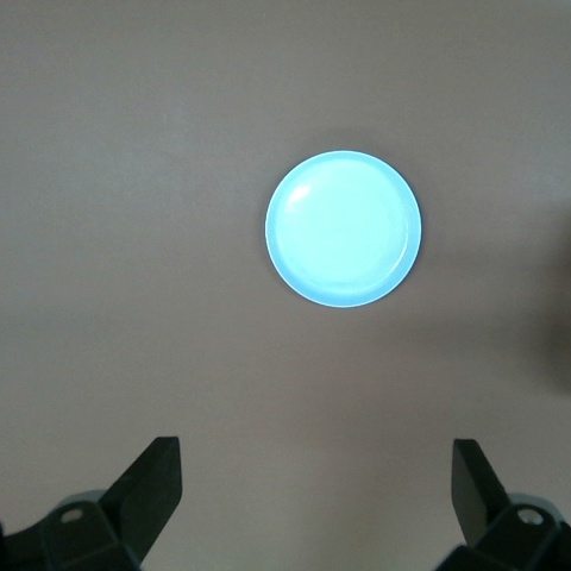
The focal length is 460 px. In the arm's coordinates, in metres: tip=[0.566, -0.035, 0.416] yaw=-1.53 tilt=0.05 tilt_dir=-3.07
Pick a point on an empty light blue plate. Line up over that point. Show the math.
Empty light blue plate: at (343, 230)
Spot straight below the gripper: (336, 294)
Offset right in the image ≈ 0.010 m
Offset up in the image ≈ 0.080 m
Image right, in the arm's axes = (cos(yaw), sin(yaw)) = (cos(-1.53), sin(-1.53)) = (0.041, -0.999)
Image up, in the arm's axes = (-sin(yaw), cos(yaw)) = (0.999, 0.041)
Move = offset right × image right + offset up × image up = 0.010 × (0.041, -0.999) + 0.080 × (0.999, 0.041) = (0.080, -0.007) m
Goal = tip + move = (0.566, -0.035) + (0.080, -0.007) = (0.646, -0.042) m
Distance to move = √(0.080² + (-0.007)²) = 0.080 m
Lined up before the move (within 0.02 m)? 0.080 ≥ 0.02, so no
